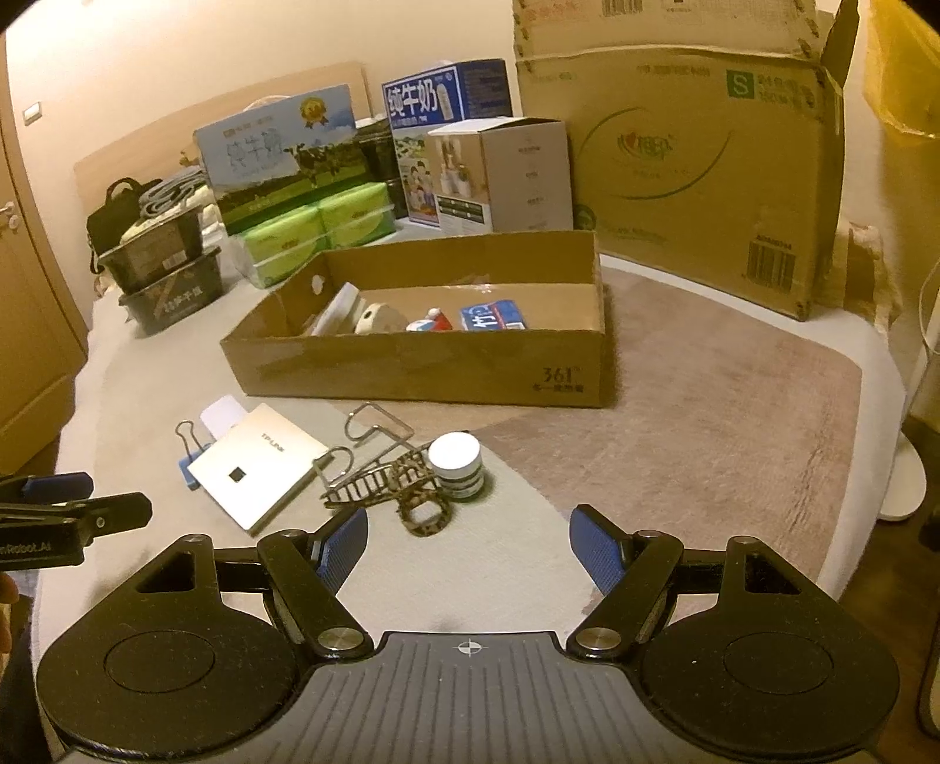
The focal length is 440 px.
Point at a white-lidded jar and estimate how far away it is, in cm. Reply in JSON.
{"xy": [455, 457], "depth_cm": 25.8}
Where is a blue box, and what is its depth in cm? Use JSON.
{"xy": [422, 101], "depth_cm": 56.0}
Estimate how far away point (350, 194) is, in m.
0.66
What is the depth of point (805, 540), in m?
0.19
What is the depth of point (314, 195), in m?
0.66
